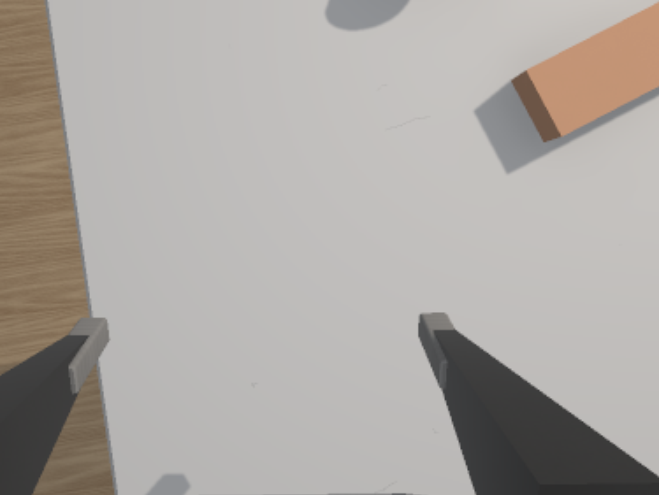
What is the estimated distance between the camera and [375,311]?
0.248 m

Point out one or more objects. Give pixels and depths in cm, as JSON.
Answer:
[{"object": "block", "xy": [619, 64], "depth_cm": 23.6}]

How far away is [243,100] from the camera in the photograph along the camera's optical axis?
240 millimetres

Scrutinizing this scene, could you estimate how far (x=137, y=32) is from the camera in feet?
0.774

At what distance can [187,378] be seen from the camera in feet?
0.795

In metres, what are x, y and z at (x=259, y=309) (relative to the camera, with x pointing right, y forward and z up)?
(-0.030, 0.244, -0.025)

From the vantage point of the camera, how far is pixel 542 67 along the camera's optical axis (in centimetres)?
23.3

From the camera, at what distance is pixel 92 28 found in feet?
0.769

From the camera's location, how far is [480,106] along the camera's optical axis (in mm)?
248

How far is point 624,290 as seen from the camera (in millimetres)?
256
